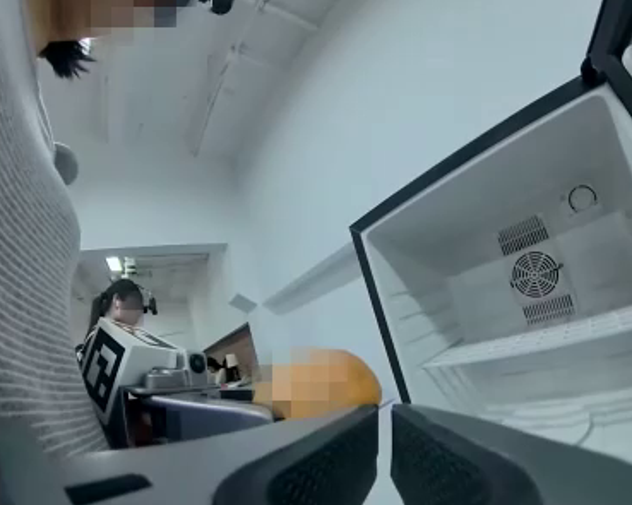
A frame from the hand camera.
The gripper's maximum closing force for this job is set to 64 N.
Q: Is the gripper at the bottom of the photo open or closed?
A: Nearly closed
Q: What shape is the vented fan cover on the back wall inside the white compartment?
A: Round
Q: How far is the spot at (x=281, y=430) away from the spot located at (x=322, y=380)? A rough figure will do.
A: 7 centimetres
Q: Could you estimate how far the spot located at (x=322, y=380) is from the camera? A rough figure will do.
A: 14 centimetres
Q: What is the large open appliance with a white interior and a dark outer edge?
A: A fridge
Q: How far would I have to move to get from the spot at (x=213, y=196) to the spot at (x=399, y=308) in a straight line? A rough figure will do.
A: 246 centimetres
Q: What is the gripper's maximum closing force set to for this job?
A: The maximum closing force is set to 64 N.
